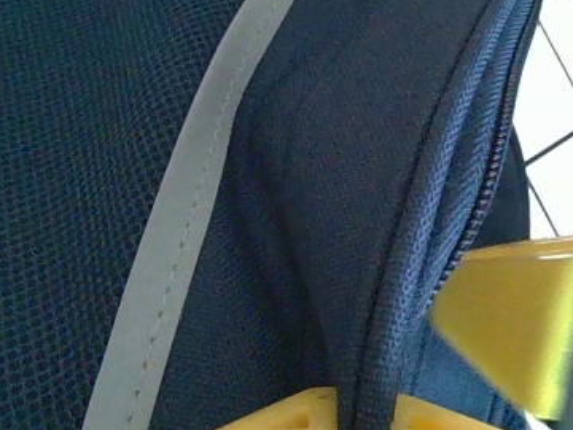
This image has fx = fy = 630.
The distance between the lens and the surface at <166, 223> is 12.7 centimeters.
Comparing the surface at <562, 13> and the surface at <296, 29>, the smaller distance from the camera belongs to the surface at <296, 29>.
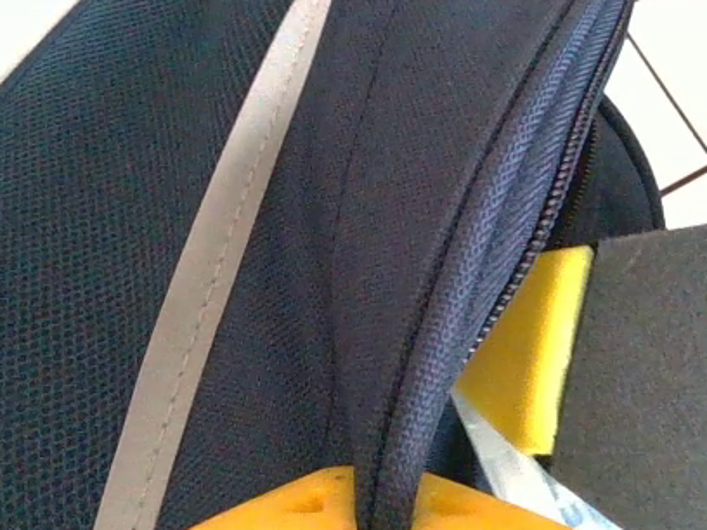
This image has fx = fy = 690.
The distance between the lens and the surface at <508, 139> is 8.2 centimeters.
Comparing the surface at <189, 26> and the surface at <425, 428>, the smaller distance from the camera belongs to the surface at <425, 428>.
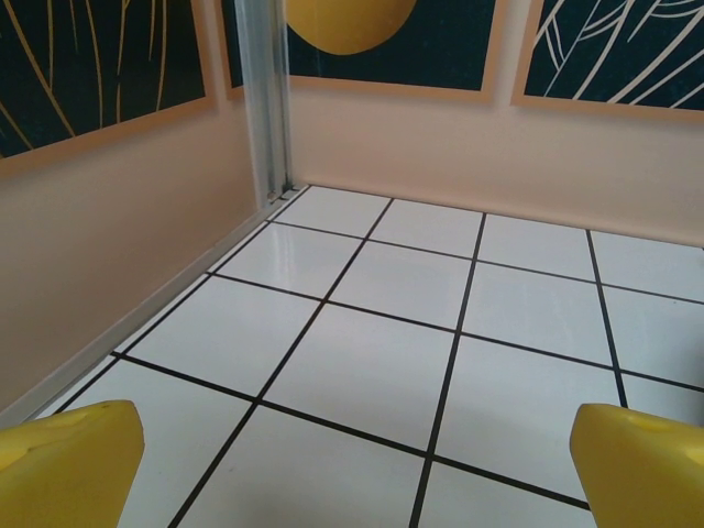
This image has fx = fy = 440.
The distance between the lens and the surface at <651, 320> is 31.2 centimeters.
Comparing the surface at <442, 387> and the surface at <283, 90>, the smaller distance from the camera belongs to the surface at <442, 387>.
